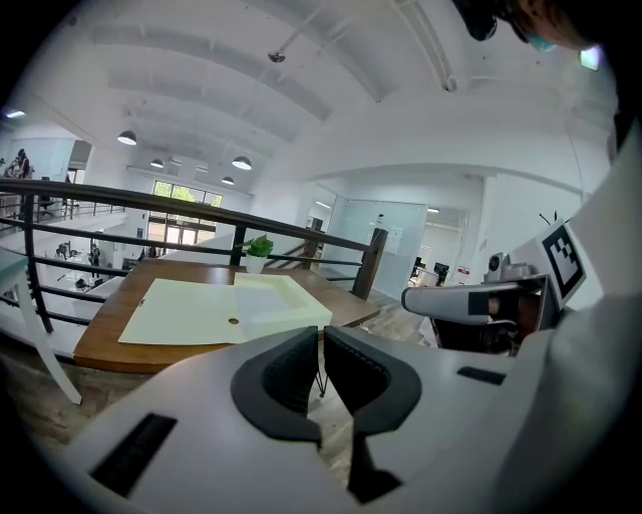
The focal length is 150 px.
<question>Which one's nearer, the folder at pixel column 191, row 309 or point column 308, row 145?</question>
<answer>folder at pixel column 191, row 309</answer>
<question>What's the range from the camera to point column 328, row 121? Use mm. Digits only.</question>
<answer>2790</answer>
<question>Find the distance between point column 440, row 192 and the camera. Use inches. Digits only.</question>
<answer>100.1</answer>
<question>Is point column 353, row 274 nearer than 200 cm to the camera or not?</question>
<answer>no</answer>
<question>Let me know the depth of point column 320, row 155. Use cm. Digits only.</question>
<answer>290.1</answer>
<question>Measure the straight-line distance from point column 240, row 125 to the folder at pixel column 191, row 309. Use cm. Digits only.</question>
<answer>480.3</answer>
